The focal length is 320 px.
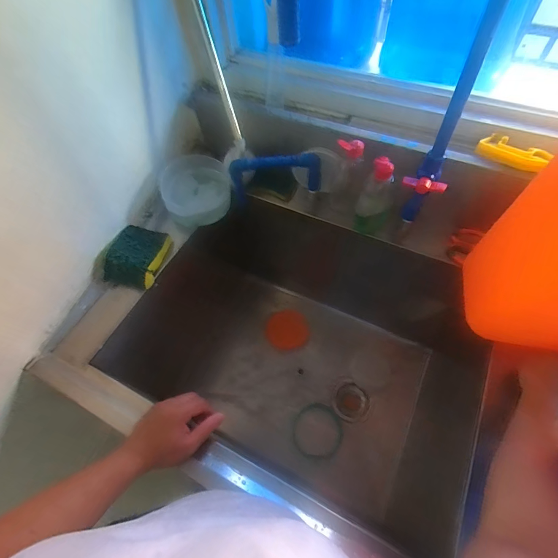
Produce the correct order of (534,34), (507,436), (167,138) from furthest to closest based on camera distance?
1. (534,34)
2. (167,138)
3. (507,436)

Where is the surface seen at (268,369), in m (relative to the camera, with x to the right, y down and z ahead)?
(-0.031, 0.263, 0.923)

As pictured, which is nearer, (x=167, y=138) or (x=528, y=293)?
(x=528, y=293)

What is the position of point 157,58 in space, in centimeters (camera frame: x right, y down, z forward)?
(-22.6, -41.1, 59.6)

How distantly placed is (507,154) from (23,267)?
2.544 ft

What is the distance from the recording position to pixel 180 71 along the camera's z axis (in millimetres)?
669

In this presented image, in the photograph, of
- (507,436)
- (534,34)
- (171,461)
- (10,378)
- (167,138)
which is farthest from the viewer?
(534,34)

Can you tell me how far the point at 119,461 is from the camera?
15.82 inches

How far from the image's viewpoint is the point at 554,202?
391 mm

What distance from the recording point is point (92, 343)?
0.563m

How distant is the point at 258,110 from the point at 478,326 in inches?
21.80

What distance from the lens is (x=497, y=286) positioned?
0.486m

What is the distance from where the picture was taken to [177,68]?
65.9 cm

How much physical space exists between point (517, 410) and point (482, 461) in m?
0.095

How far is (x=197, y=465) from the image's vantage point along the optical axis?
0.445 meters

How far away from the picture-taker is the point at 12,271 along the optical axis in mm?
455

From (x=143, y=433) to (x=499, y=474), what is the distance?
512mm

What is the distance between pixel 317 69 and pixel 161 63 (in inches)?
11.92

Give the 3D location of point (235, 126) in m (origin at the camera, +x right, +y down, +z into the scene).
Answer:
(-0.084, -0.294, 0.615)

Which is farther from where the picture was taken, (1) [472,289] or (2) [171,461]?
(1) [472,289]

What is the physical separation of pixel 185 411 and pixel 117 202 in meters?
0.413

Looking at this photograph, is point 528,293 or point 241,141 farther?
point 241,141

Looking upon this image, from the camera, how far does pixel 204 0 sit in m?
0.576
